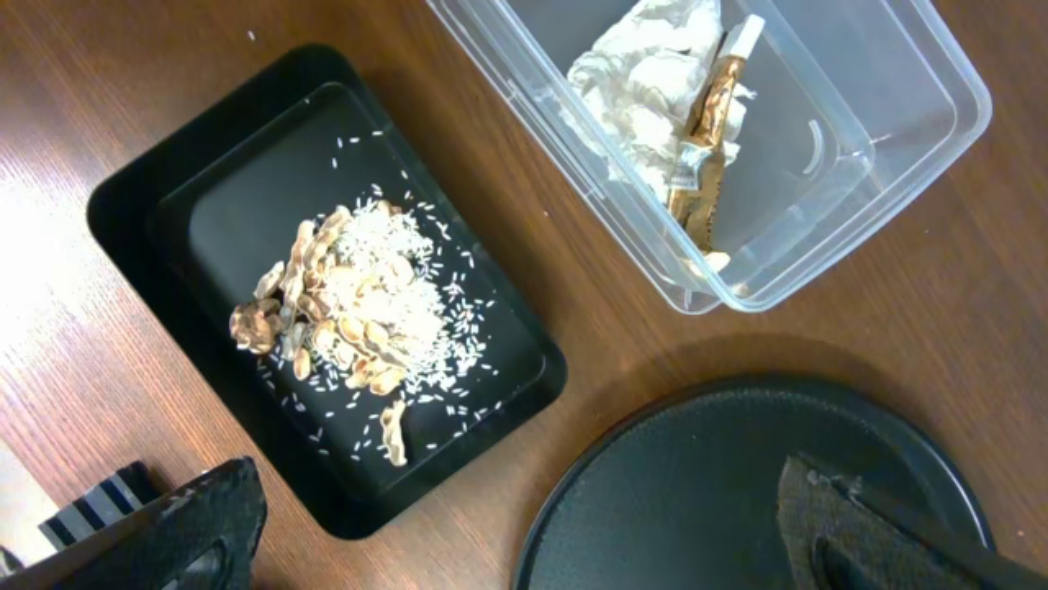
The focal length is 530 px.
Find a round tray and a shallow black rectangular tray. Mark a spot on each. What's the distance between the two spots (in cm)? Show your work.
Round tray: at (657, 517), depth ≈ 38.6 cm
Shallow black rectangular tray: at (198, 212), depth ≈ 35.8 cm
Gap in the image plane ≈ 38.5 cm
Depth gap = 38.6 − 35.8 = 2.8 cm
Distance = √(gap in the image plane² + depth gap²) = √(38.5² + 2.8²) = 38.6 cm
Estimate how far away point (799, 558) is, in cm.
8.8
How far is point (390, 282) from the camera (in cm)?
36.5
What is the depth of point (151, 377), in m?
0.36
